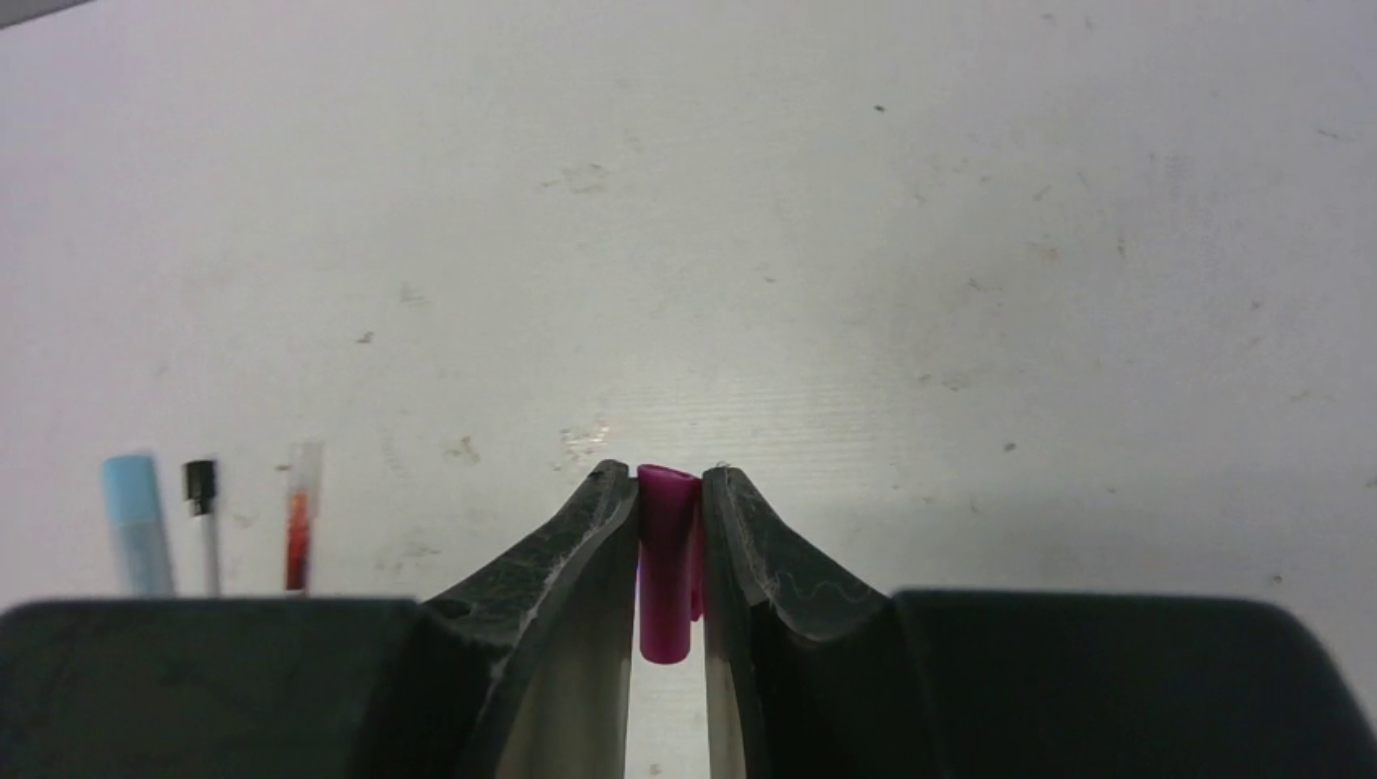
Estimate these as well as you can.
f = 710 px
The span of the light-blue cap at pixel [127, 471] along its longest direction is 1.7 in.
